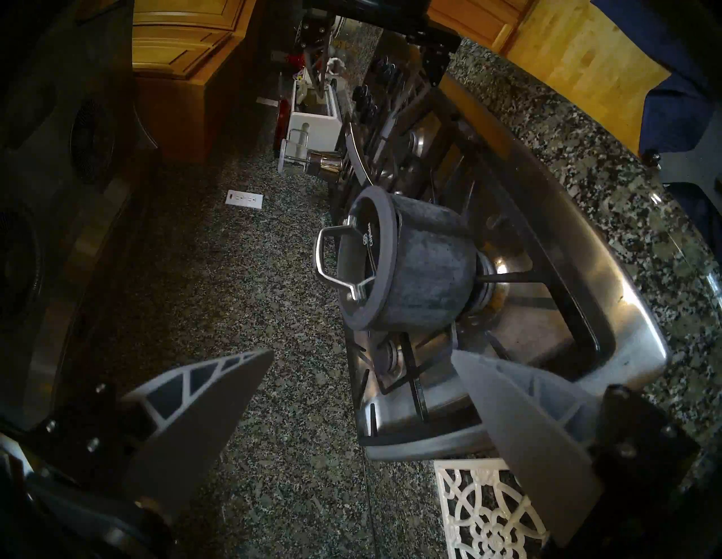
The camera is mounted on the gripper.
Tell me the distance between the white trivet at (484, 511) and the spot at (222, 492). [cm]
44.8 cm.
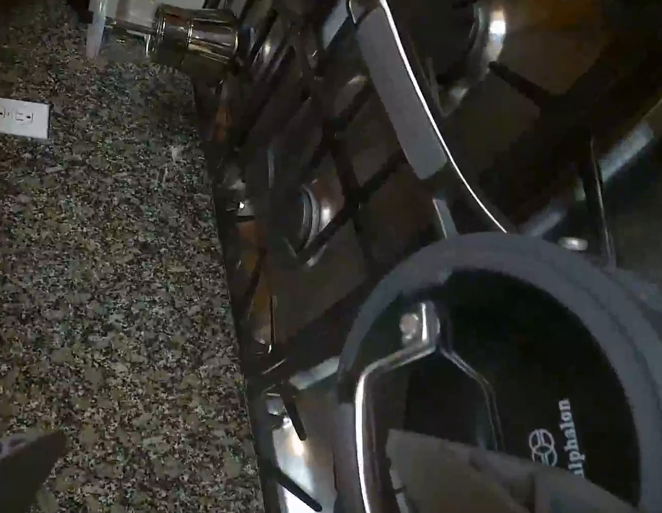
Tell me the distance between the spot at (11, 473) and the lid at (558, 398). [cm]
14.1 cm.
